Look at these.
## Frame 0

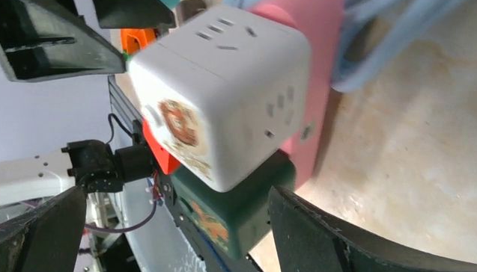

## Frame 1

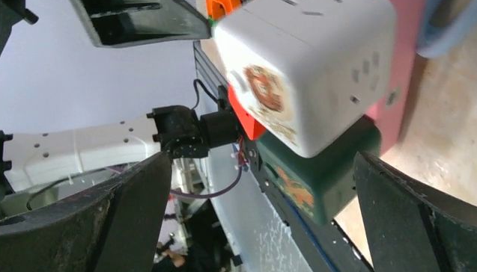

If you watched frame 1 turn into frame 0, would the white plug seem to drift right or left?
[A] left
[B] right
A

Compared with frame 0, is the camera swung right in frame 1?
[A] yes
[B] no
B

